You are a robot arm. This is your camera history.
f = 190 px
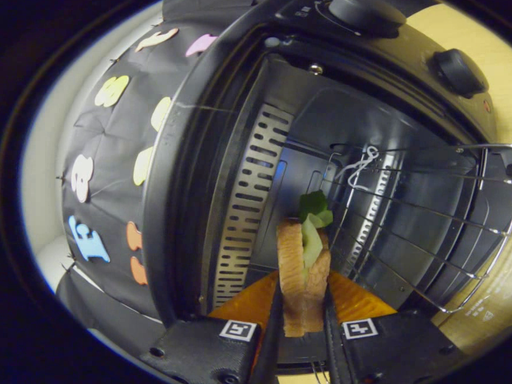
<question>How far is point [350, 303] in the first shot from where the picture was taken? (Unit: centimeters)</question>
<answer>7.4 centimeters</answer>
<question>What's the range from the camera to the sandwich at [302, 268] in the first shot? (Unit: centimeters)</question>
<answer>10.4 centimeters</answer>
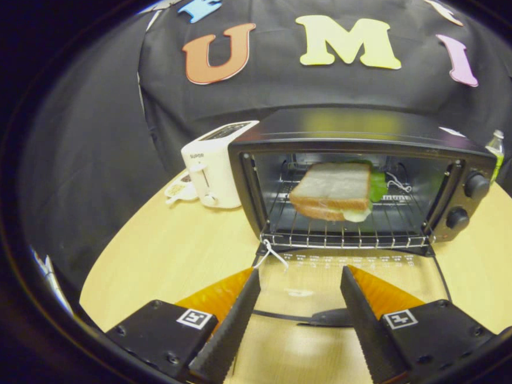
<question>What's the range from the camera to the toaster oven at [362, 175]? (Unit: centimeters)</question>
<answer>22.5 centimeters</answer>
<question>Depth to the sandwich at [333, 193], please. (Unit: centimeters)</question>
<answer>20.8 centimeters</answer>
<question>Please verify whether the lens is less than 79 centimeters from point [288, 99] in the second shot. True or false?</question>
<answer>true</answer>
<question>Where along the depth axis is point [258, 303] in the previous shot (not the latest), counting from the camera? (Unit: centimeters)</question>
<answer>8.9 centimeters</answer>
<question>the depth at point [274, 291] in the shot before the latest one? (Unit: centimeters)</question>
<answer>10.1 centimeters</answer>
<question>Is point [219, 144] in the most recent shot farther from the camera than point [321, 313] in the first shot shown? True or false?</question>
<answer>true</answer>
